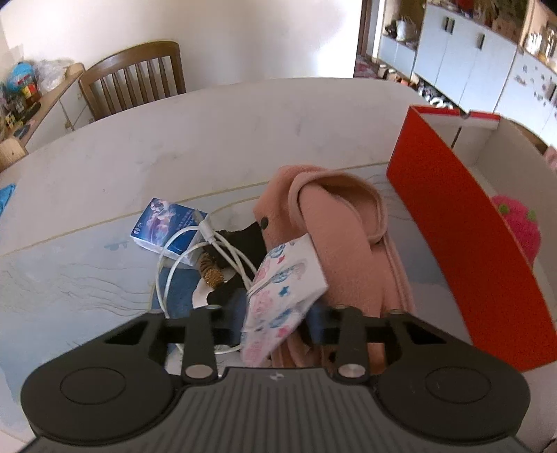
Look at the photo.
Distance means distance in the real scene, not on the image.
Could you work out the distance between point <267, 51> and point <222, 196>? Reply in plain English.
The segment joining point <267, 51> and point <222, 196> has a length of 40.7 inches.
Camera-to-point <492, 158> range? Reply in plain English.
The distance between the lens and point <492, 158> is 11.6 inches.
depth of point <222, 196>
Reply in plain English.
The z-distance from the camera to point <222, 196> is 12.0 inches.
